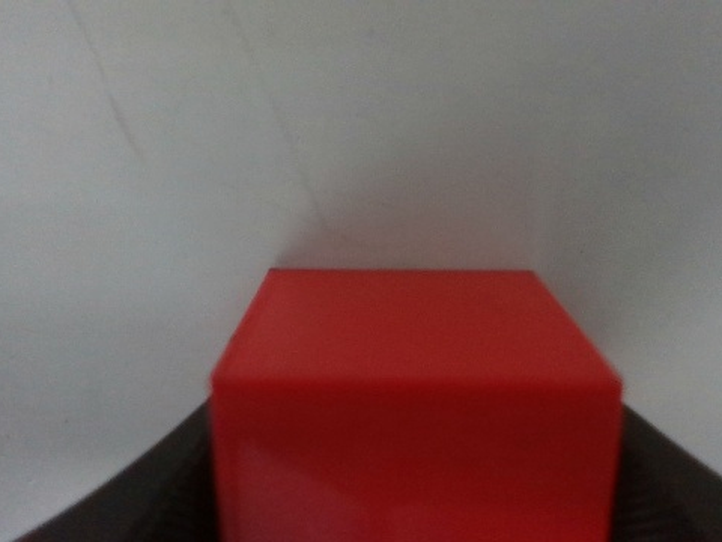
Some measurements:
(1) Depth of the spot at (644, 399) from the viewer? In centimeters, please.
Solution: Approx. 13.9 centimeters
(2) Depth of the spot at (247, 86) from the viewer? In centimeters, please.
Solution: Approx. 11.9 centimeters
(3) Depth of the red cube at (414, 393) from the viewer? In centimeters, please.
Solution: Approx. 8.7 centimeters
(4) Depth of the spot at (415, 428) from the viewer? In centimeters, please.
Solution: Approx. 8.7 centimeters
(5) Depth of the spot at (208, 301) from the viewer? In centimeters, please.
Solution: Approx. 13.1 centimeters
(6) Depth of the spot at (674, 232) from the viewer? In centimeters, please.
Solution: Approx. 12.8 centimeters
